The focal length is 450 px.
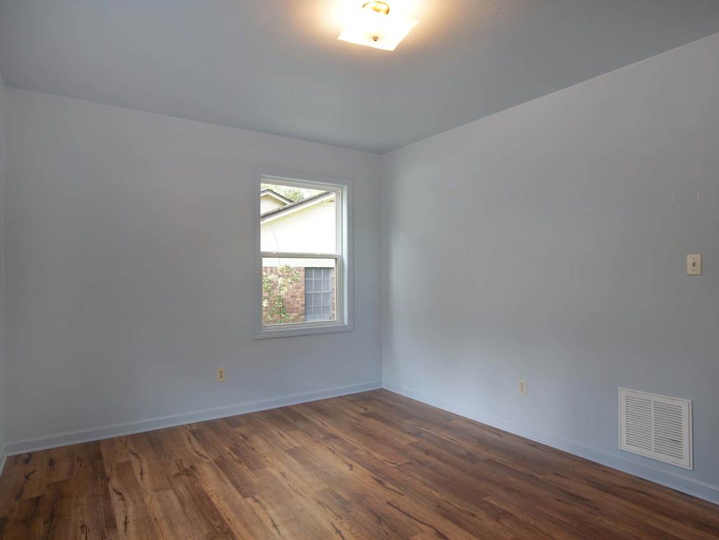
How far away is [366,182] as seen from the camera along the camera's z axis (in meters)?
4.75

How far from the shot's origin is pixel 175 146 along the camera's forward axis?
363cm

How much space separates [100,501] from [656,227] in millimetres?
3495

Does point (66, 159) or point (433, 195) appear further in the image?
point (433, 195)

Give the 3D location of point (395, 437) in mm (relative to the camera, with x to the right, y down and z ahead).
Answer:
(266, 1248, 3381)

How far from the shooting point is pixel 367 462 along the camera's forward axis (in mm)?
2936

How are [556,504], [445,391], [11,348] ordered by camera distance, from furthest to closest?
1. [445,391]
2. [11,348]
3. [556,504]

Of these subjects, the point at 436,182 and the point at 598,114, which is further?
the point at 436,182

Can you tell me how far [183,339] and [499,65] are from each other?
303cm

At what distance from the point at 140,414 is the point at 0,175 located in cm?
193

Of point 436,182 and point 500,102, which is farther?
point 436,182

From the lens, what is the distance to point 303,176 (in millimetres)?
4286

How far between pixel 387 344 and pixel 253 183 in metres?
2.13

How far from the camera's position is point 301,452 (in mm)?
3085

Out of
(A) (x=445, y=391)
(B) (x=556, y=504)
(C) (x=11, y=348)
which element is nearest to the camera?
(B) (x=556, y=504)

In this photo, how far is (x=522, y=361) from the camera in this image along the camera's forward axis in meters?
3.45

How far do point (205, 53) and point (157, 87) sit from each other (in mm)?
664

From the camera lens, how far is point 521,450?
10.4ft

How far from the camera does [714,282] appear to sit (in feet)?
8.17

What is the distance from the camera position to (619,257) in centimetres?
288

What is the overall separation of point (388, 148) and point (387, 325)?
1.82 meters

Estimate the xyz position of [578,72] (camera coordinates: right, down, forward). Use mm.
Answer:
(1383, -1246, 2901)

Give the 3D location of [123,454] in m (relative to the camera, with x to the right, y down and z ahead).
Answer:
(-1.59, 1.24, 3.00)
